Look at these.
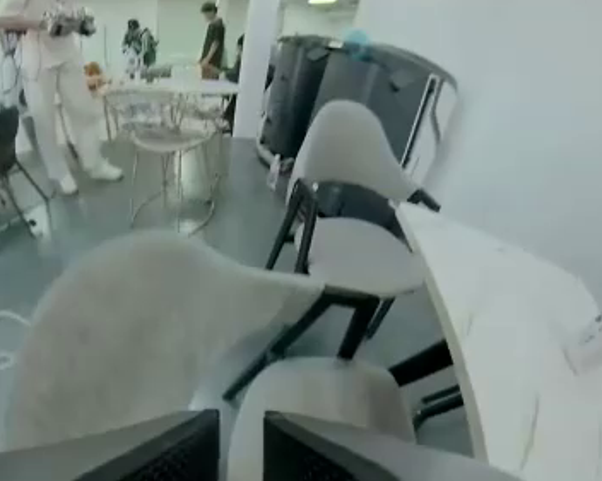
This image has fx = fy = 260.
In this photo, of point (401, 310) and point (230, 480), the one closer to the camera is point (230, 480).
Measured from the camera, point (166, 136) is 106 cm away.
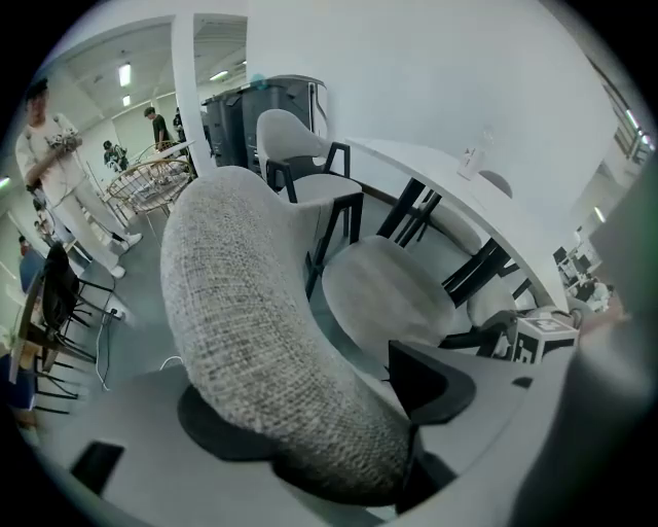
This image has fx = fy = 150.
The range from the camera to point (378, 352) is 37 cm.
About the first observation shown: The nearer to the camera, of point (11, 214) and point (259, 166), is point (11, 214).
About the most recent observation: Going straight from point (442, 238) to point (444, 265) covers 37 cm.
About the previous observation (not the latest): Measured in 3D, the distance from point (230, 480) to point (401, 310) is 123 cm.
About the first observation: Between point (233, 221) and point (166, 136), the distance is 65 cm.
